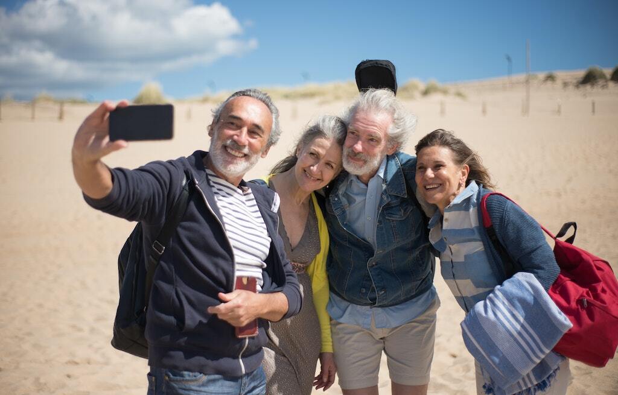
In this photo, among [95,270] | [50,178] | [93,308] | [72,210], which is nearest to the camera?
[93,308]

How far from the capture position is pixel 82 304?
25.8ft

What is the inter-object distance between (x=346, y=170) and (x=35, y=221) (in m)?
13.5

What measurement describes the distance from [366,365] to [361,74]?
88.8 inches

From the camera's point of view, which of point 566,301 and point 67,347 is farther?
point 67,347

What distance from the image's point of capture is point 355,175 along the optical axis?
3260mm

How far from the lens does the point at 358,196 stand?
323 cm

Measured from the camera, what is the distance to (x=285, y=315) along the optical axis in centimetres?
234

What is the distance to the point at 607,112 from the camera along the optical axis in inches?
1219

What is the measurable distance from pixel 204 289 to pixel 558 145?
23.9m

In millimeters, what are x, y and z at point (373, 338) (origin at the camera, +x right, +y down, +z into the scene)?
(449, 983, 3285)

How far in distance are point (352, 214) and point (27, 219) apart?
13.9 meters

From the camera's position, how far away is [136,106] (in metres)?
1.68

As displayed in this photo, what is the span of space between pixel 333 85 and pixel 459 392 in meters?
35.6

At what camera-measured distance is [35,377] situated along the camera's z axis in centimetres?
531

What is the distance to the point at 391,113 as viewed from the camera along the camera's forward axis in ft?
10.5

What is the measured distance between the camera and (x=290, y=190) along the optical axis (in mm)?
3285

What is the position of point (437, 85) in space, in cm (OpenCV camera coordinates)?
(1093, -947, 3988)

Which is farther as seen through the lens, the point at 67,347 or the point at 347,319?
the point at 67,347

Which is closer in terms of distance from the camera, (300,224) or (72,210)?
(300,224)

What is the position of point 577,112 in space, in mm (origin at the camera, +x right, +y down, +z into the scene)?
(18338, -5804, 32062)

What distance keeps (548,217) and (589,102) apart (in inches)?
1115

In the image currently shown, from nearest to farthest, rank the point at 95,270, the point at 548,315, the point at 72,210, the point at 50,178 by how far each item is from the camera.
the point at 548,315 < the point at 95,270 < the point at 72,210 < the point at 50,178
